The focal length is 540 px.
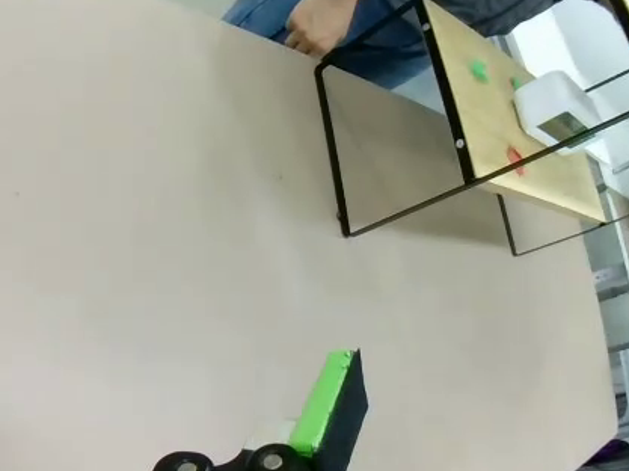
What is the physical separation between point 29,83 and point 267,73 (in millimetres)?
288

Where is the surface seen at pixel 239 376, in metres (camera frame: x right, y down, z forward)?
(-0.063, 0.120, 0.448)

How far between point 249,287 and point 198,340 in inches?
3.05

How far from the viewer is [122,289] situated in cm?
39.7

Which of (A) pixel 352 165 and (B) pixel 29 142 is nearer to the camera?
(B) pixel 29 142

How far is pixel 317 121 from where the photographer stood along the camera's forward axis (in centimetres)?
63.1

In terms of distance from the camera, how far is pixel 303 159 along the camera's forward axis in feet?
1.949

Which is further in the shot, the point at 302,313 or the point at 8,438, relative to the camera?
the point at 302,313

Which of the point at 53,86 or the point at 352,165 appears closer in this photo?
the point at 53,86

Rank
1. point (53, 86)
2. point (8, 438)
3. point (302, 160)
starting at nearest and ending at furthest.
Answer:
point (8, 438) → point (53, 86) → point (302, 160)

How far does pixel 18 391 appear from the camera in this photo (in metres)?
0.301

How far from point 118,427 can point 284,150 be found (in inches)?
13.37

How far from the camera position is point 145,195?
0.442m

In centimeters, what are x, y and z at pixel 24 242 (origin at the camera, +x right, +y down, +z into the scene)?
(-20.1, 0.5, 34.2)

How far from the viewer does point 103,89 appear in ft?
1.433

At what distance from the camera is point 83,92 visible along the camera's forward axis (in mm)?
421

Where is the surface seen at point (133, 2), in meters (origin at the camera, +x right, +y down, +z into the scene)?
(-0.180, -0.234, 0.491)

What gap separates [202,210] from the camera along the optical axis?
481 millimetres

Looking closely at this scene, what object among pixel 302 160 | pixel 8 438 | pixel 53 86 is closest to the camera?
pixel 8 438

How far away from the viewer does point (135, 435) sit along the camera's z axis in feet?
1.175

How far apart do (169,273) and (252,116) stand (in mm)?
209

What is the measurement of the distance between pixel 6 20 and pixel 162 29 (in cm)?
17.0

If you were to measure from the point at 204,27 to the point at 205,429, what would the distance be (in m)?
0.408
